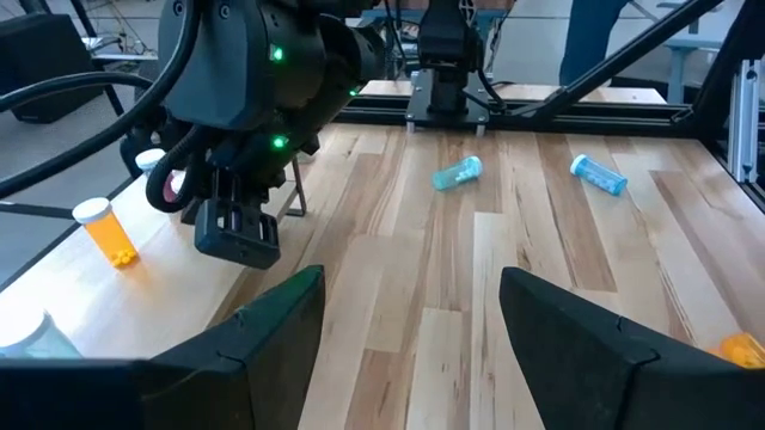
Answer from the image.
1. For the shortest reach from an image edge to the white cap @ 93,208, should the arm enter from the right or left edge?
Left.
2. Scanning the image like a line of Arabic text, which would you come to first, the white cap @ 93,208 or the blue bottle @ 466,171?
The blue bottle.
